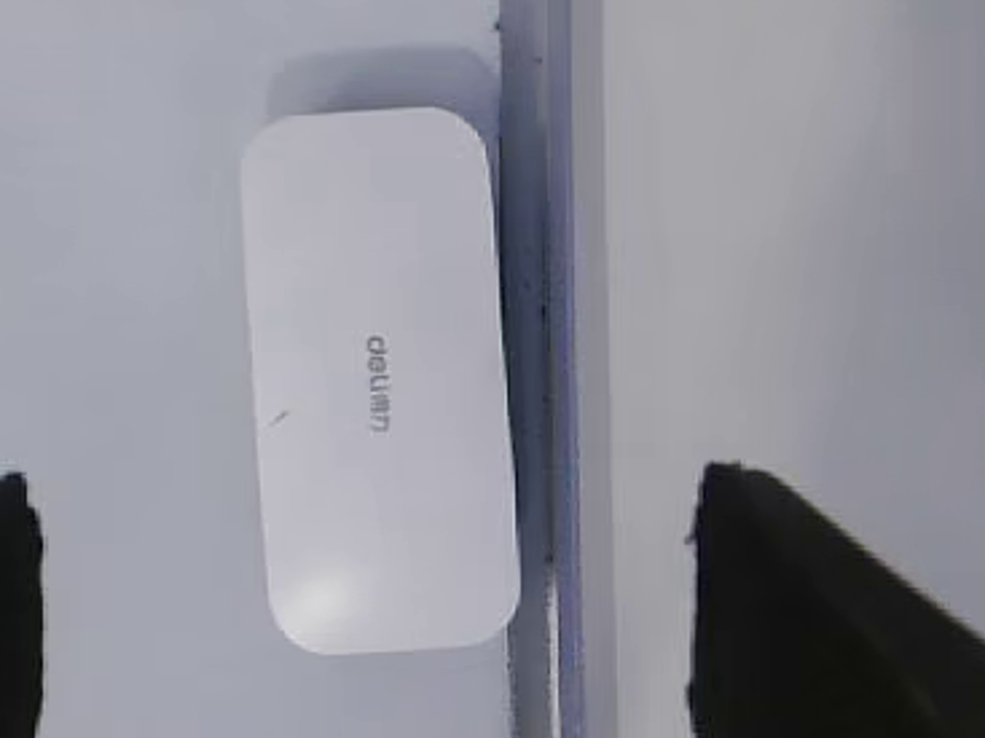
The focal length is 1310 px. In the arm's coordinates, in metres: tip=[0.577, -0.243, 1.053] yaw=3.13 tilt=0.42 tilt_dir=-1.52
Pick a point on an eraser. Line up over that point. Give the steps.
Eraser: at (379, 382)
Where the gripper would land: (372, 377)
Error right in the picture ~ 0.002 m
Error up in the picture ~ -0.001 m
Picture right, in the arm's axes = (cos(yaw), sin(yaw)) = (cos(3.13), sin(3.13)) = (-1.000, 0.012)
Picture up, in the arm's axes = (-sin(yaw), cos(yaw)) = (-0.012, -1.000)
Move = error right * picture right + error up * picture up = 0.002 * (-1.000, 0.012) + (-0.001) * (-0.012, -1.000) = (-0.002, 0.001) m
New position = tip + move = (0.577, -0.243) + (-0.002, 0.001) = (0.575, -0.242) m
Distance to move = sqrt((-0.002)**2 + 0.001**2) = 0.002 m
Lined up before moving (within 0.02 m)? 0.002 < 0.02, so yes
